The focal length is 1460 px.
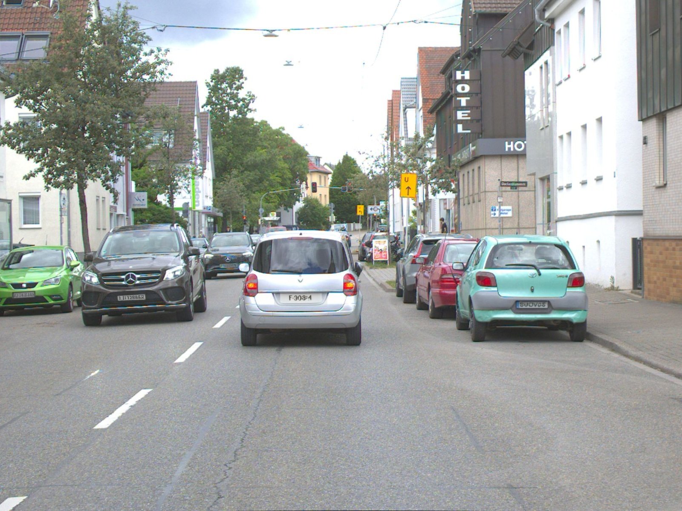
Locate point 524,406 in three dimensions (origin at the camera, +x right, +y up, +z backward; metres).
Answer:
(1.68, -1.37, -13.41)

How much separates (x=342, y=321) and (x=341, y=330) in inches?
5.3

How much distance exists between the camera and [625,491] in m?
8.90

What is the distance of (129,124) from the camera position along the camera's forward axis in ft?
130

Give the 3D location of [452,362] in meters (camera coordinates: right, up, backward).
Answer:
(1.38, -1.31, -18.09)

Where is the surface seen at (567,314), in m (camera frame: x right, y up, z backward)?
(3.13, -0.81, -20.18)

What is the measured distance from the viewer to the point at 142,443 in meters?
10.9

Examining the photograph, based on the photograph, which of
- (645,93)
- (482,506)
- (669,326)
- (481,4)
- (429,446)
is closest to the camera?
(482,506)

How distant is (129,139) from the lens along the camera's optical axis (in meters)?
39.2

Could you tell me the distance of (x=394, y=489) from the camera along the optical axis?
9.02 metres

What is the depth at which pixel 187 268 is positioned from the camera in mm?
26121

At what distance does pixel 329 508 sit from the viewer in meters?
8.24

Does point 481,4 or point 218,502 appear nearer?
point 218,502

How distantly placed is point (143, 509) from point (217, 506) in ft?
1.44

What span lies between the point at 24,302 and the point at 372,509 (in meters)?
23.1

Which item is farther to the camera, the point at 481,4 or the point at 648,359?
the point at 481,4

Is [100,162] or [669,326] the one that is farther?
[100,162]

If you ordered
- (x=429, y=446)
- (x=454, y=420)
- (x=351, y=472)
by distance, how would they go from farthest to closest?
(x=454, y=420), (x=429, y=446), (x=351, y=472)

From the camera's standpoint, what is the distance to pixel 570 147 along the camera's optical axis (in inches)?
1529

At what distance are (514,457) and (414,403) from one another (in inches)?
132

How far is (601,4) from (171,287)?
45.3ft

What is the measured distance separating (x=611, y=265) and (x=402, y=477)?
24.5 meters

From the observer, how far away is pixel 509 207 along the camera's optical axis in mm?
55980
